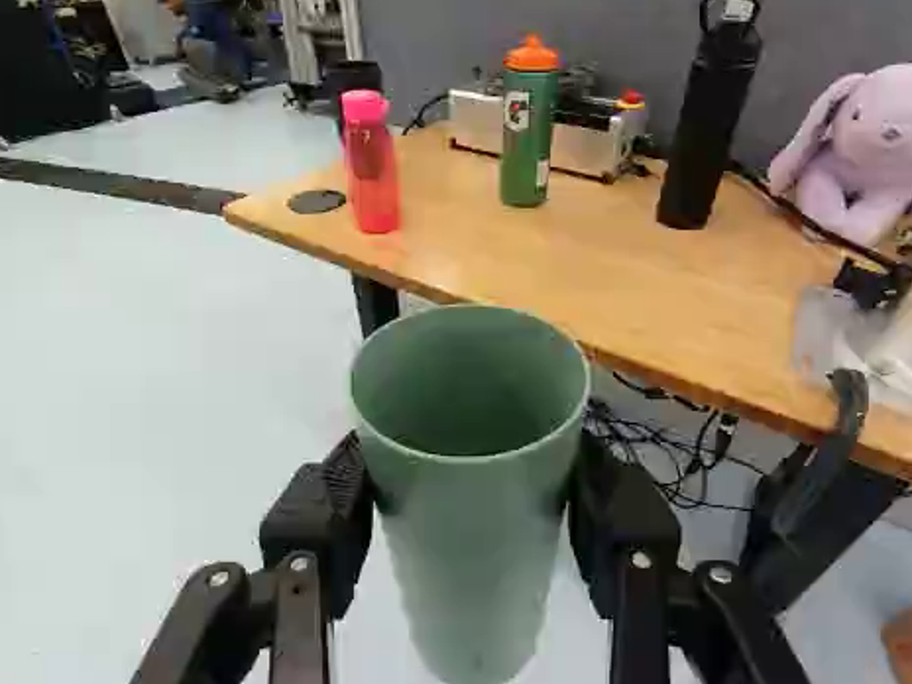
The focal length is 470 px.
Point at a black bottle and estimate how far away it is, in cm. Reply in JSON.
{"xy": [712, 113], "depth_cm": 55.9}
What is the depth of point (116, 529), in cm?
101.6
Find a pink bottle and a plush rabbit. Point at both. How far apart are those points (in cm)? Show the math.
Pink bottle: at (374, 162), depth ≈ 59.2 cm
Plush rabbit: at (881, 154), depth ≈ 54.6 cm
Gap across the image ≈ 61.0 cm
Depth gap = 59.2 - 54.6 = 4.6 cm
Distance = √(gap across the image² + depth gap²) = √(61.0² + 4.6²) = 61.2 cm
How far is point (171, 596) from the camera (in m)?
0.906
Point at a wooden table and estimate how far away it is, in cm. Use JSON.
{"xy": [645, 289], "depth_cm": 54.3}
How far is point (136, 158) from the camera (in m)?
2.886
